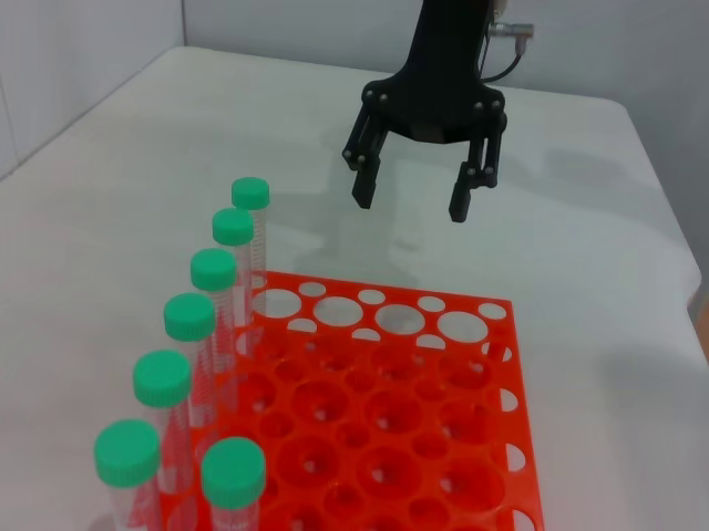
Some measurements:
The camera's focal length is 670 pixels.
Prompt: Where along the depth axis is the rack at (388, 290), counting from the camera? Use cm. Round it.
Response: 41 centimetres

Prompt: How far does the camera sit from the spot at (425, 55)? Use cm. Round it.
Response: 41 centimetres

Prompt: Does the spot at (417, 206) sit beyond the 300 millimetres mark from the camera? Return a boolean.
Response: True

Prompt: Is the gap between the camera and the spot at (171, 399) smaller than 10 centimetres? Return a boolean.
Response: False

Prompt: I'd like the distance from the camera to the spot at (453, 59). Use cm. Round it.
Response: 41 centimetres

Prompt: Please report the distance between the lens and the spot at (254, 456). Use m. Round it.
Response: 0.22 metres

